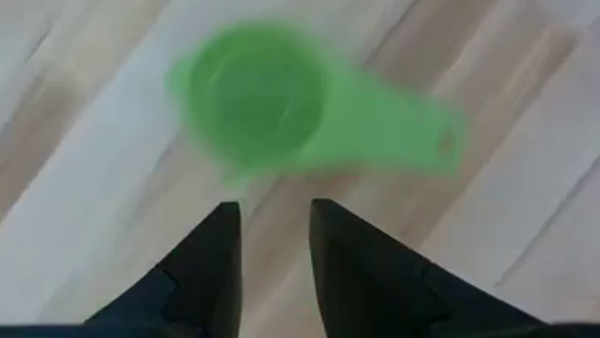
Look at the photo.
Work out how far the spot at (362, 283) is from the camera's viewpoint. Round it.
3 in

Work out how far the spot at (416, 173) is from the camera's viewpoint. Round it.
11 in

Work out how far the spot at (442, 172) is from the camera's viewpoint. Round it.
11 in

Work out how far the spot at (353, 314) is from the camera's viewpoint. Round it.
3 in

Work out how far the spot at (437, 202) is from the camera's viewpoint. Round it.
11 in

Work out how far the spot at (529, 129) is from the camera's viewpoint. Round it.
11 in

